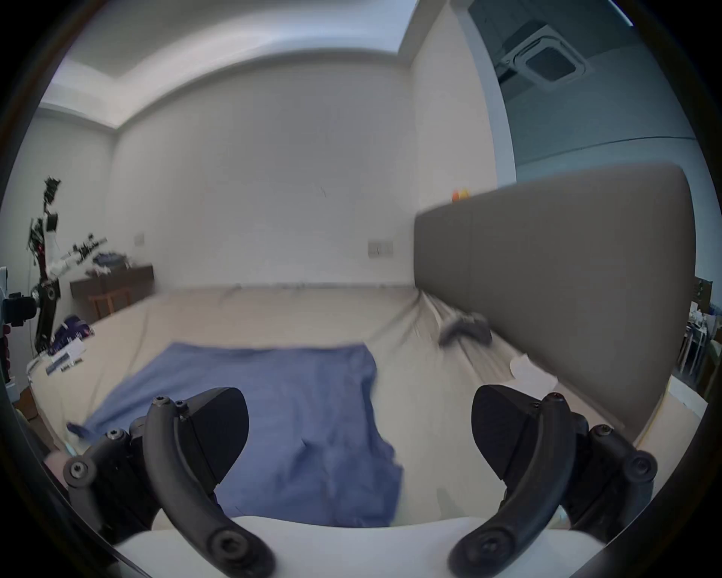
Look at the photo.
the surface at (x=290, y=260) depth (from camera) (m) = 1.42
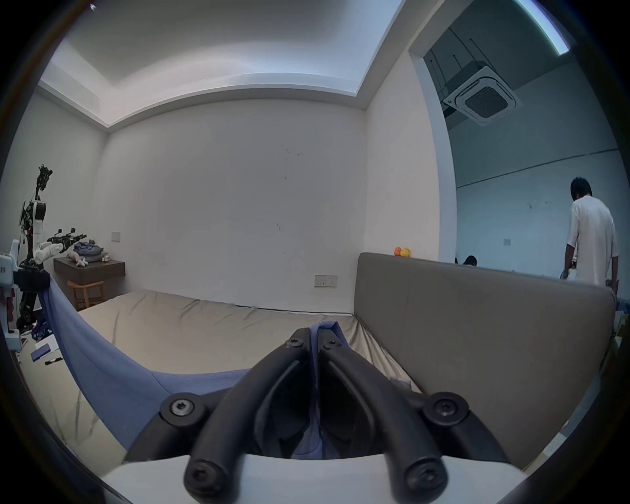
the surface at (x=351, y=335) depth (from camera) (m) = 1.04
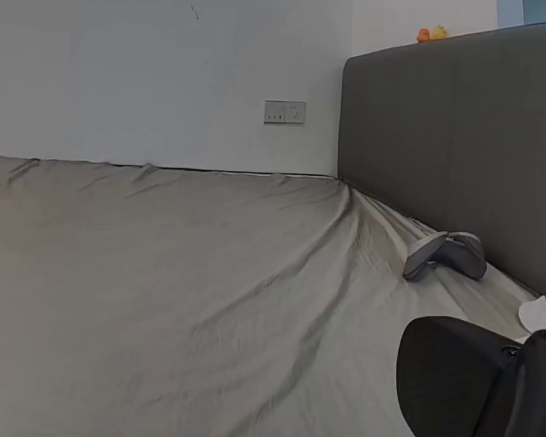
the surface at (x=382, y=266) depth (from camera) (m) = 0.72
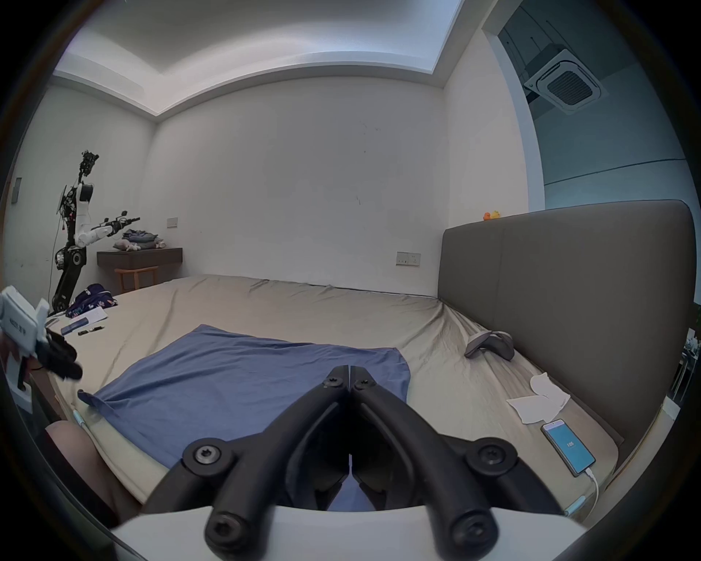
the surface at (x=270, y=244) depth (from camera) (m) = 1.48
